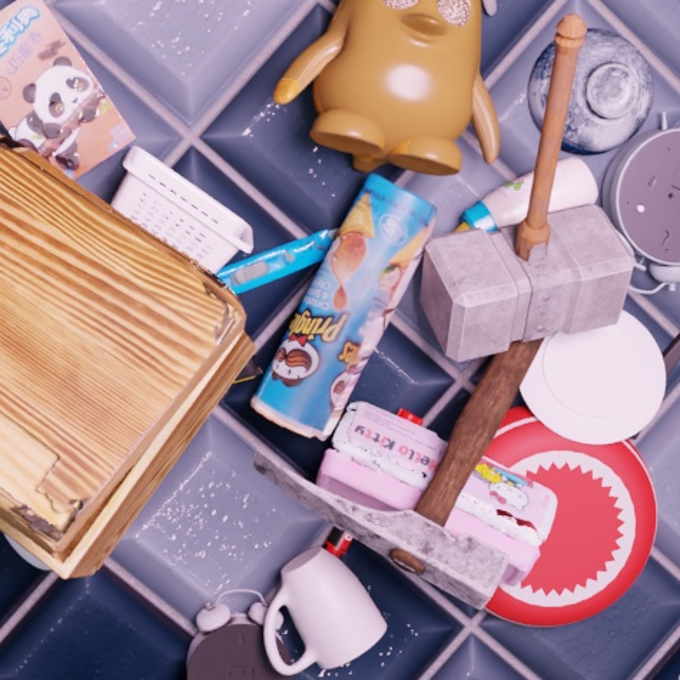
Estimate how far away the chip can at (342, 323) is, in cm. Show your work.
Edges: (406, 189), (282, 427)
Actual span across the line of sight ≈ 23.3 cm
Apparent span = √((406 − 282)² + (427 − 189)²) = 268 px
Focal length ≈ 1310 px
Distance from the camera = focal length × actual span / apparent span = 1310 × 23.3 / 268 = 113.9 cm
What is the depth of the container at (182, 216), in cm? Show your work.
Edges: (122, 162), (252, 250)
Actual span across the line of sight ≈ 13.3 cm
Apparent span = √((252 − 122)² + (250 − 162)²) = 157 px
Distance from the camera = focal length × actual span / apparent span = 1310 × 13.3 / 157 = 111.0 cm
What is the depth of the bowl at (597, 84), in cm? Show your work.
Edges: (589, 27), (589, 154)
Actual span across the line of sight ≈ 11.2 cm
Apparent span = 154 − 27 = 127 px
Distance from the camera = focal length × actual span / apparent span = 1310 × 11.2 / 127 = 115.5 cm
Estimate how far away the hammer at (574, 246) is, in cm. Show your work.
Edges: (561, 109), (457, 361)
Actual span across the line of sight ≈ 21.7 cm
Apparent span = √((561 − 457)² + (361 − 109)²) = 273 px
Distance from the camera = focal length × actual span / apparent span = 1310 × 21.7 / 273 = 104.1 cm
